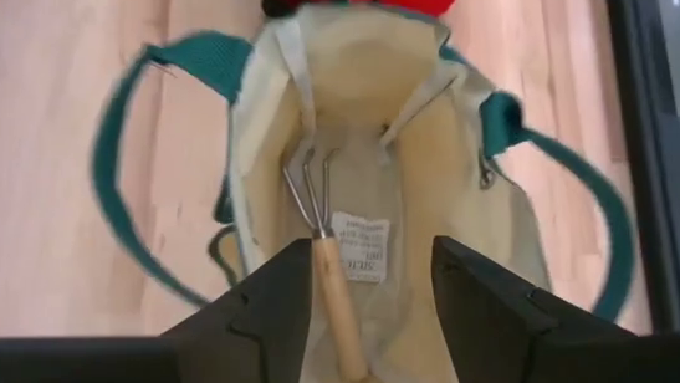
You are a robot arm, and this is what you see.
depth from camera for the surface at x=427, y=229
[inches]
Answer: About 10.4 inches
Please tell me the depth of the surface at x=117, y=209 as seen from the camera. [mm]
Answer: About 160 millimeters
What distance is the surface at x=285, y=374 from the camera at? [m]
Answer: About 0.073 meters
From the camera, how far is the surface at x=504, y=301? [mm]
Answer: About 70 millimeters
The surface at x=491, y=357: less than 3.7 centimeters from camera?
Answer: Nope
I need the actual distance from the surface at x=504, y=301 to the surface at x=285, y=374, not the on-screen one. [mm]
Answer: About 41 millimeters
